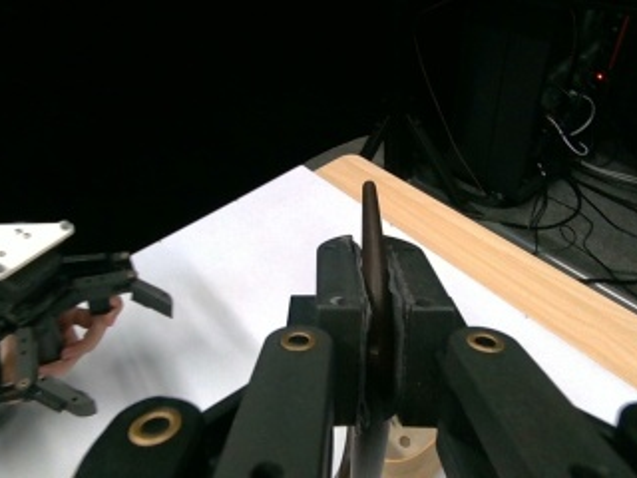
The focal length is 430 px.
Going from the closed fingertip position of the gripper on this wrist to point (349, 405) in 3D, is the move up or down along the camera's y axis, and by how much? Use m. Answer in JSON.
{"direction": "down", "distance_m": 0.024}

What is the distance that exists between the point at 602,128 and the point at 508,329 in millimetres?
1519

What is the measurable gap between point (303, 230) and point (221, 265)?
0.382 ft

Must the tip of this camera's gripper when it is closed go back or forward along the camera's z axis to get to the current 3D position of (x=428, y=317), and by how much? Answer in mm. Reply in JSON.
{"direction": "back", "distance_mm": 39}

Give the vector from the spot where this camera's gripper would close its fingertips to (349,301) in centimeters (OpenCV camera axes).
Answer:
(-0.4, 0.5, -3.5)

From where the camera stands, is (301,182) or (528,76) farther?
(528,76)

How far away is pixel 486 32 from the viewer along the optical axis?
4.094 feet

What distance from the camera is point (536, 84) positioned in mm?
1231

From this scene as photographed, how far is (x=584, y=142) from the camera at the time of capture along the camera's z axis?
1.49 meters

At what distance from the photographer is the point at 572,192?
1572mm

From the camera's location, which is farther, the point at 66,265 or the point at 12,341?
the point at 66,265

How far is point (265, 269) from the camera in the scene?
53.8 centimetres

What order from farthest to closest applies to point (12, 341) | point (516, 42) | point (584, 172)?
1. point (584, 172)
2. point (516, 42)
3. point (12, 341)

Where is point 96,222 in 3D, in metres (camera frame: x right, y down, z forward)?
(-0.554, -0.042, 1.080)

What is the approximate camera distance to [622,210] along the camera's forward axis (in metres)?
1.48

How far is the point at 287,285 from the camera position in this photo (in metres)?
0.52

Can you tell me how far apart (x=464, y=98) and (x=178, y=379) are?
130.5cm

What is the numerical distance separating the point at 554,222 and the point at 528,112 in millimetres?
416

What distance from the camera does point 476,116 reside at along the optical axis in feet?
4.66

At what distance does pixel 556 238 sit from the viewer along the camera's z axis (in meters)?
1.43

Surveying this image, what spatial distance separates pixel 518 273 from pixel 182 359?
0.39 m

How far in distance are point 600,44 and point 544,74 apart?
0.39m

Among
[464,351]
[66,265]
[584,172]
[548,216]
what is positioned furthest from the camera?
[584,172]

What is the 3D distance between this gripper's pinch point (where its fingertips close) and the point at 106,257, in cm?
32.3

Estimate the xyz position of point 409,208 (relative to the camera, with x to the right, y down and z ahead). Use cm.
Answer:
(13.0, -4.4, 62.0)

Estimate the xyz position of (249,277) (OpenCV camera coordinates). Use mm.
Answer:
(-84, 48, 533)

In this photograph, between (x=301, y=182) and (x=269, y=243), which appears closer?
(x=269, y=243)
